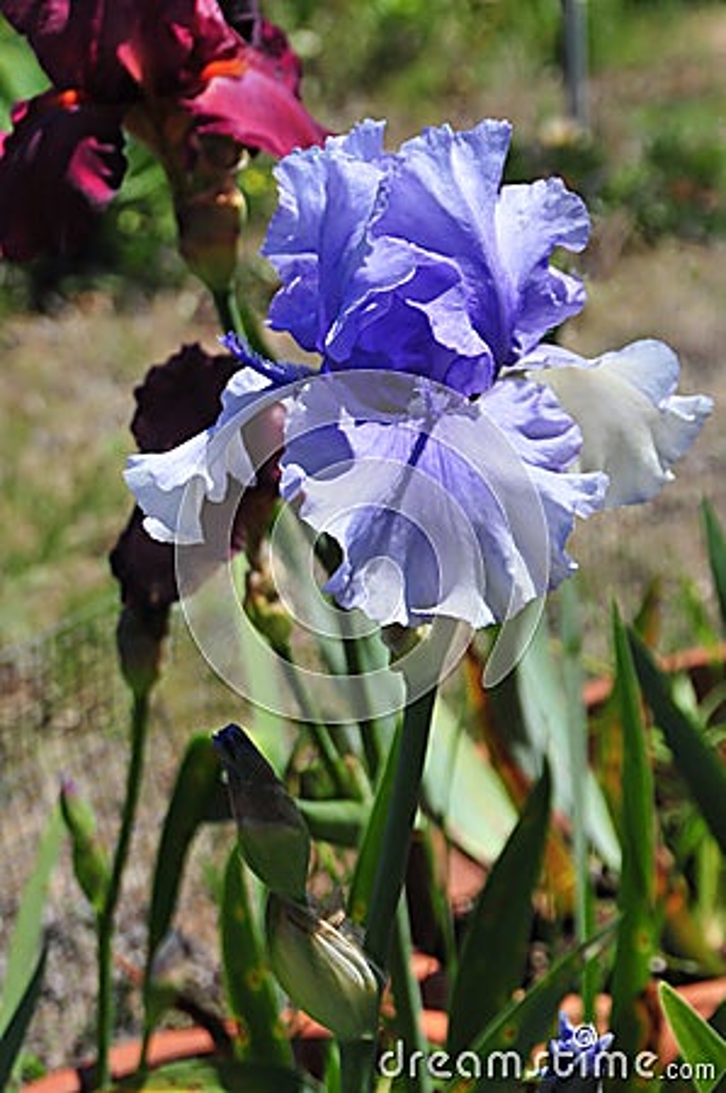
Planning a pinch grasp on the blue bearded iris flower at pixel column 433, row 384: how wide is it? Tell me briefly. 5.2 inches wide.
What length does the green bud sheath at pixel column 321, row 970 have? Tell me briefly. Around 1.6 inches, longest side.
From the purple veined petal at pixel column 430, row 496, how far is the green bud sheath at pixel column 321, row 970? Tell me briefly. Straight line: 4.8 inches.
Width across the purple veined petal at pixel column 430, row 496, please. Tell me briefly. Just about 2.9 inches.
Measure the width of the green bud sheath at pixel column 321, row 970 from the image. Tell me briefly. It's about 0.8 inches across.
